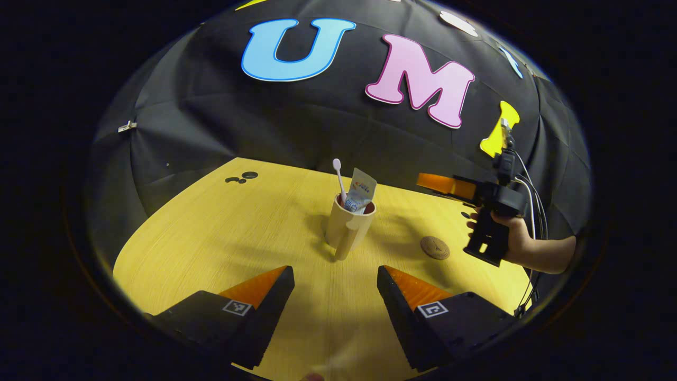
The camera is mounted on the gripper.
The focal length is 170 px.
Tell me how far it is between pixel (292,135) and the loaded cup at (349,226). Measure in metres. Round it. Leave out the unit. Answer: 0.41
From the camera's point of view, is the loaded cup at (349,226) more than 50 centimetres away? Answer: no
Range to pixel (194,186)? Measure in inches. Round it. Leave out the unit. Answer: 14
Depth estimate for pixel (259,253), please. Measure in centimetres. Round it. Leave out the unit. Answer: 25
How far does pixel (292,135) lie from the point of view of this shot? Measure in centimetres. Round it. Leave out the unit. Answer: 50
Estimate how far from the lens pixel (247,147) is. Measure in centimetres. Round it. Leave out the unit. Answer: 53
